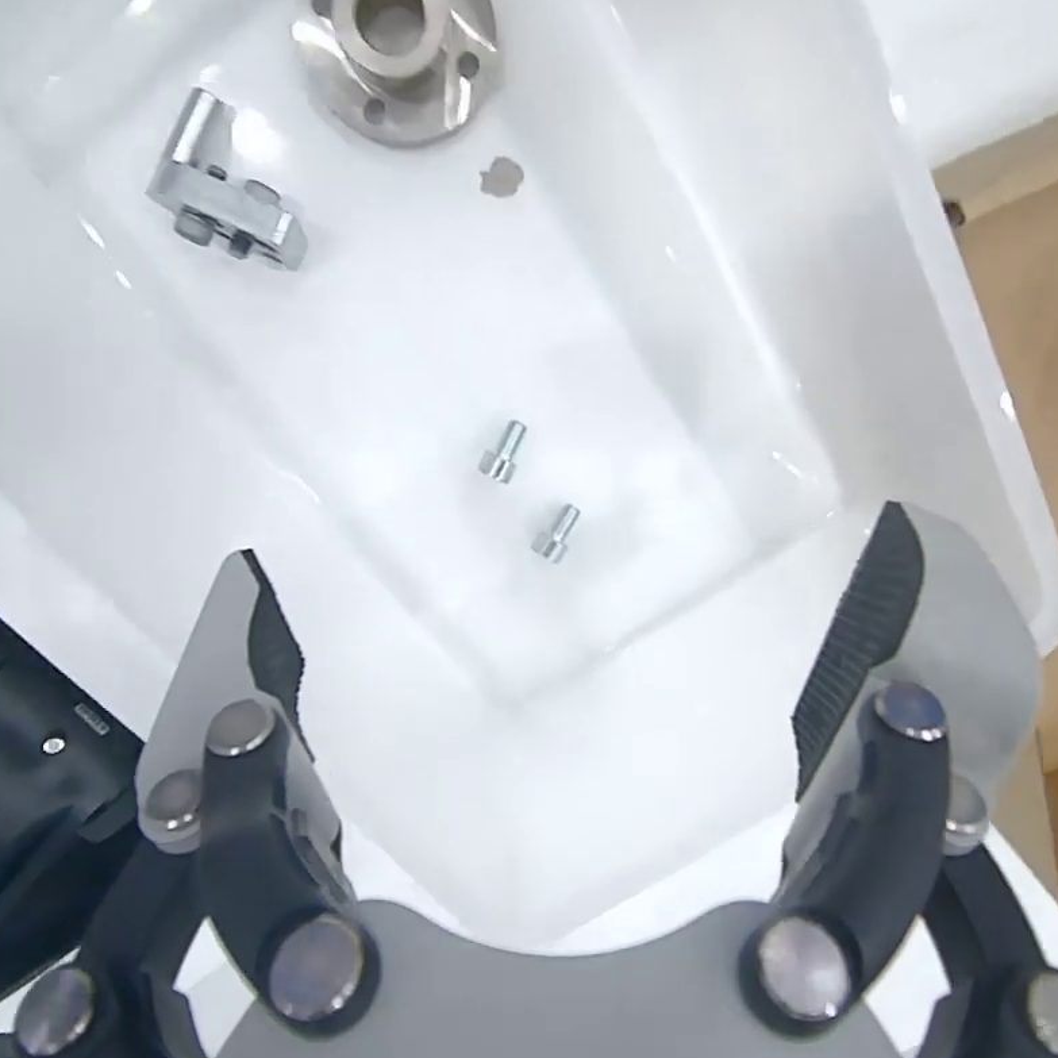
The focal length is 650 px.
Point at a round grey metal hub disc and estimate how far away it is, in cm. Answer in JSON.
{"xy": [397, 26], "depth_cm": 18.3}
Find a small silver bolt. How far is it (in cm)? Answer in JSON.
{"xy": [553, 541], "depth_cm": 25.3}
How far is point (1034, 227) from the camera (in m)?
0.235
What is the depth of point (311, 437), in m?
0.229
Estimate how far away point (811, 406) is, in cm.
25.2
